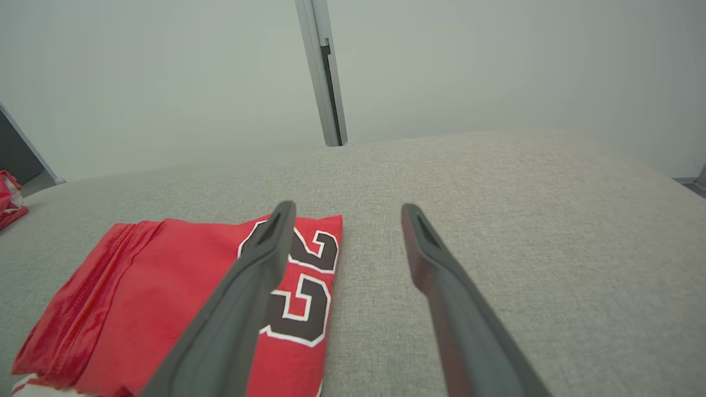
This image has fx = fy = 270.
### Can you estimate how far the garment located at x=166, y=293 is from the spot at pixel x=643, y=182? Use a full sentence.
The straight-line distance between the spot at pixel x=643, y=182 and the garment located at x=166, y=293 is 446 mm.

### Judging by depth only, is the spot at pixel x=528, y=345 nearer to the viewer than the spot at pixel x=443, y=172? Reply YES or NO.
YES

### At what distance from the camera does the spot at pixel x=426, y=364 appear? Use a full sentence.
Seen from the camera, the spot at pixel x=426, y=364 lies at a depth of 155 mm.

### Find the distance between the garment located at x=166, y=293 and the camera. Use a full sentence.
The z-distance from the camera to the garment located at x=166, y=293 is 186 mm.

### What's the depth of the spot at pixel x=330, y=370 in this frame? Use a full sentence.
The spot at pixel x=330, y=370 appears at a camera distance of 160 mm.

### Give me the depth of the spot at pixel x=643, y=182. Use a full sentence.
In this image, the depth of the spot at pixel x=643, y=182 is roughly 261 mm.

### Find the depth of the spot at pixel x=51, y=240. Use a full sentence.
The picture puts the spot at pixel x=51, y=240 at a depth of 316 mm.

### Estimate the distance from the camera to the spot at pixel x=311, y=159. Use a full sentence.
The estimated depth of the spot at pixel x=311, y=159 from the camera is 404 mm.

